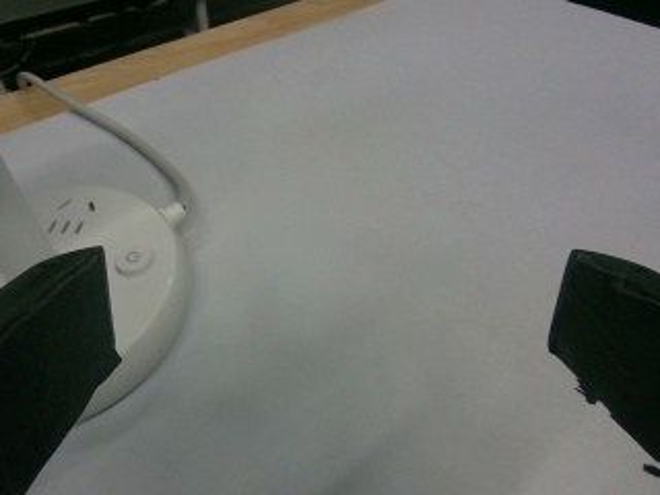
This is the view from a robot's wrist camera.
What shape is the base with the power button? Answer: Round, like a disc
Can you tell how much farther the camera is from point [229, 48] than from the button at pixel [133, 256]? I need it in cm. Answer: About 20.4 cm.
Please report the distance between the lens and point [421, 180]. I need it in cm. Answer: About 27.8 cm.
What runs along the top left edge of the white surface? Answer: A light wooden edge
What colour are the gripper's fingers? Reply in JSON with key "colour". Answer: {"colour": "black"}
